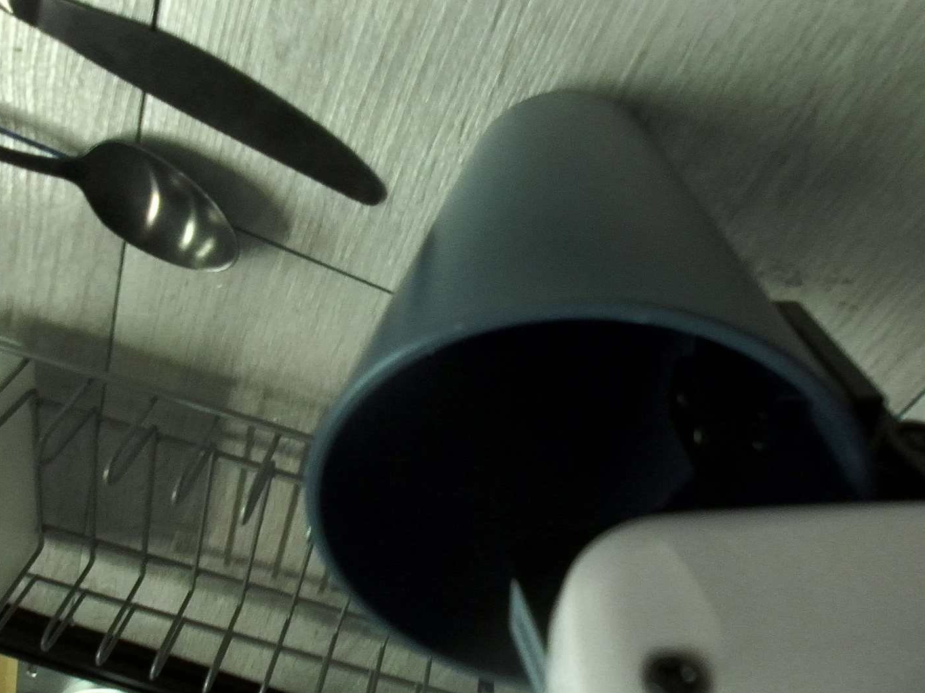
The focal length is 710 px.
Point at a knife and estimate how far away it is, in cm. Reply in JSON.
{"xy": [139, 52], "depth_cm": 22.9}
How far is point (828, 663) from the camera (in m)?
0.07
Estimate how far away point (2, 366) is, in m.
0.28
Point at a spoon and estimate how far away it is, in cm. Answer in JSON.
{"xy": [148, 202], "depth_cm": 25.2}
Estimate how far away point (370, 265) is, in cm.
26.7
